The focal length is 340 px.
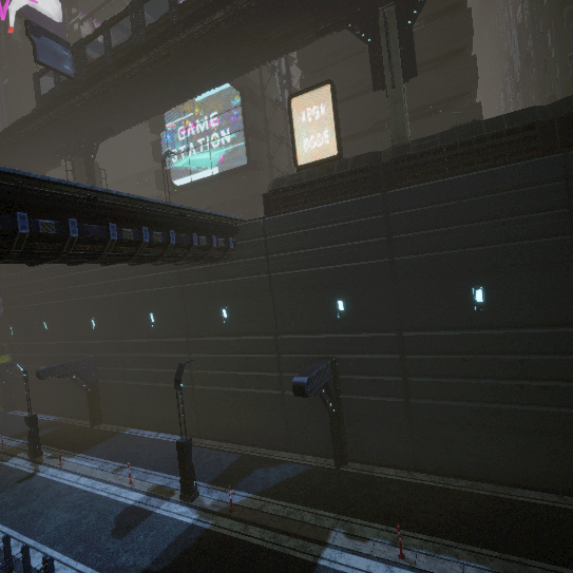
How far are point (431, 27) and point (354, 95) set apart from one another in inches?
245

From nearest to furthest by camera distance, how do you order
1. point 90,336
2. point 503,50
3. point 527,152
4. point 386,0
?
point 527,152 → point 386,0 → point 90,336 → point 503,50

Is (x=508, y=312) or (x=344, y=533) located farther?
(x=508, y=312)

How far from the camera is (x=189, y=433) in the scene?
20381mm

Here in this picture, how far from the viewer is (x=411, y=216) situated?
13.9 m

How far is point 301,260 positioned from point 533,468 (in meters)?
12.1

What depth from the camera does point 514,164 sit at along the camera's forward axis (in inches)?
486

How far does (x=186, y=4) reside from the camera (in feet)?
63.0

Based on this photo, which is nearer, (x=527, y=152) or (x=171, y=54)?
(x=527, y=152)

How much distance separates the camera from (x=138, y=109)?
84.5 ft

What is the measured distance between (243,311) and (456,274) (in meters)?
10.3

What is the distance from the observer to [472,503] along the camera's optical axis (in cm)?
1229

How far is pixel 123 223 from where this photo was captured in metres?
11.8

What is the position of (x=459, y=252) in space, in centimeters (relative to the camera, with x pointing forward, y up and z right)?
(1322, 130, 665)

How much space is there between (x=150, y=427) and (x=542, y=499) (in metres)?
20.5

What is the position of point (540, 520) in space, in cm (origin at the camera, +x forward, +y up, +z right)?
(1123, -760, 823)

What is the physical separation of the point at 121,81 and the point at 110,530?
998 inches

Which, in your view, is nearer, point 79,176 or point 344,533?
point 344,533

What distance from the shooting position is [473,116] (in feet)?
72.1

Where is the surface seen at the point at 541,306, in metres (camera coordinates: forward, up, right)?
(12.36, -0.72, 9.12)

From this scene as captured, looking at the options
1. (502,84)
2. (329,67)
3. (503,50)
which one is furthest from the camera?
(503,50)

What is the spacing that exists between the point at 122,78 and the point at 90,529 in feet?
83.3

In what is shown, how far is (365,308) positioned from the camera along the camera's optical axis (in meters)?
15.2
